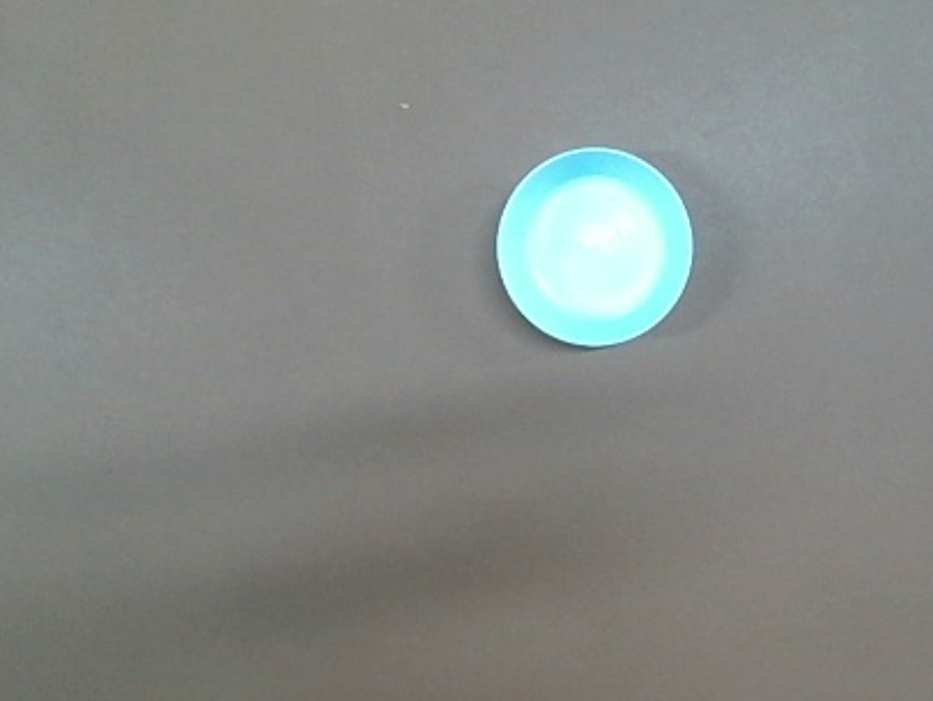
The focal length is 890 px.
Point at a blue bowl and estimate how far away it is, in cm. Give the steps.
Position in the image: (594, 249)
Edges: (595, 148), (595, 345)
Span in the image = 345 - 148 = 197 px
True span ≈ 12.3 cm
Depth = focal length · true span / span in the image = 890 · 12.3 / 197 = 55.6 cm
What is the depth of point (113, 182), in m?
0.591
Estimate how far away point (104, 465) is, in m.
0.625
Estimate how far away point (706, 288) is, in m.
0.594
